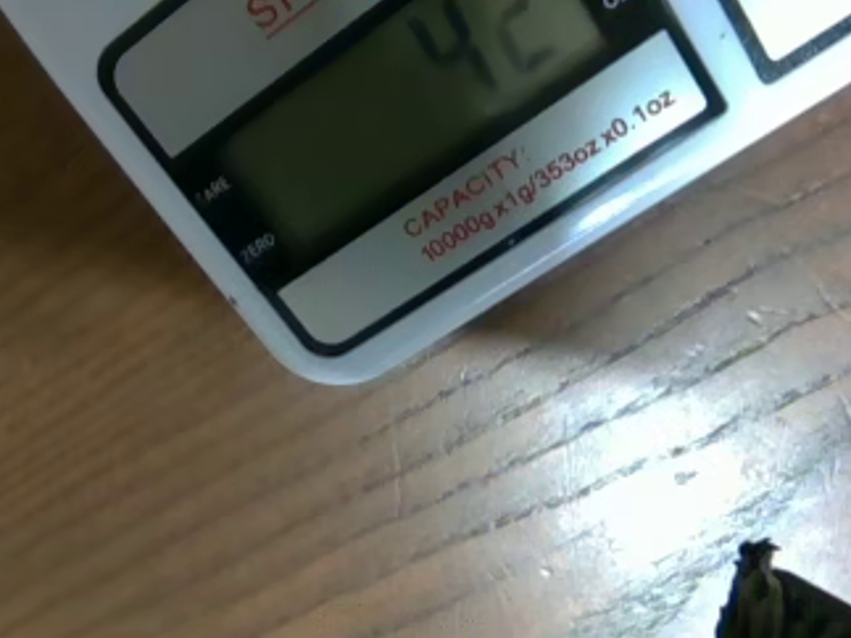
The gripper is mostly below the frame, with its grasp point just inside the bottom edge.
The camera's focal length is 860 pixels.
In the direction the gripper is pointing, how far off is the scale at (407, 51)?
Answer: Approx. 5 centimetres.
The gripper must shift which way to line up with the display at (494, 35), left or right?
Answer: Right.
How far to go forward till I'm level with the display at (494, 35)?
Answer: Approx. 5 centimetres.
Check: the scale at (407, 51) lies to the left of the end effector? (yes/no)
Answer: No.
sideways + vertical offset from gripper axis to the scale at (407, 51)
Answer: Right: 1 centimetre, then up: 5 centimetres.
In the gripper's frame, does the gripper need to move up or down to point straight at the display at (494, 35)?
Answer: Up.
